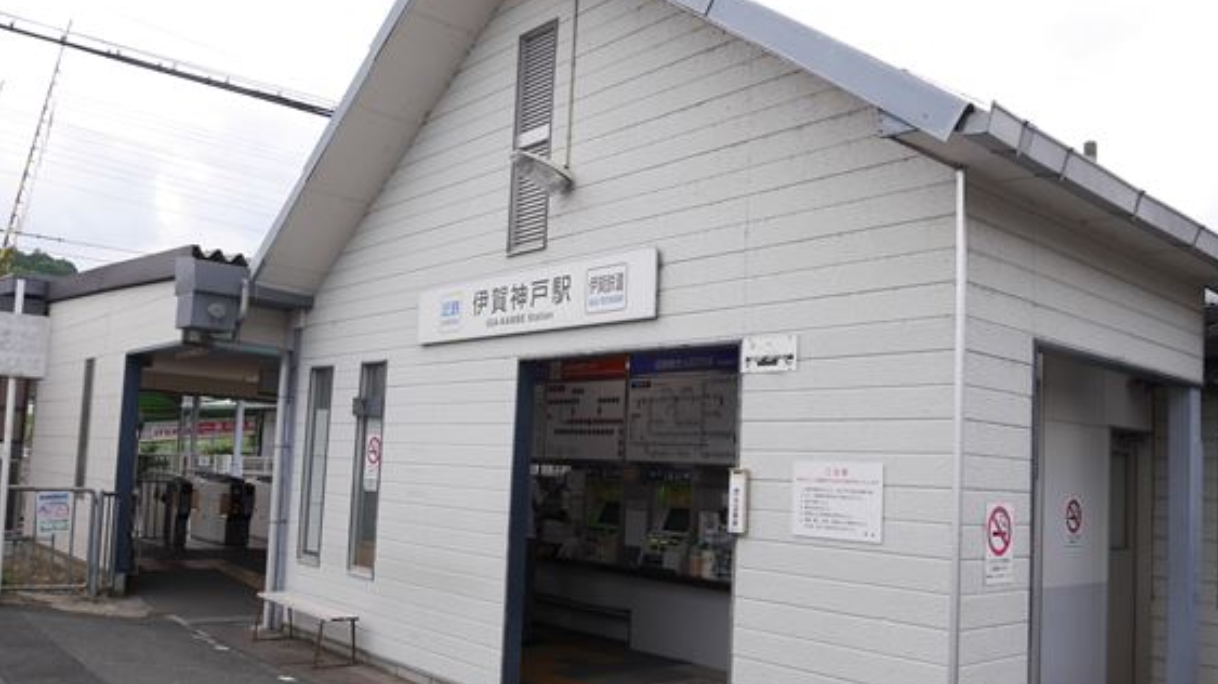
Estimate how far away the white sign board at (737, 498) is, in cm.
558.6
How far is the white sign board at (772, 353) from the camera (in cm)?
558.6
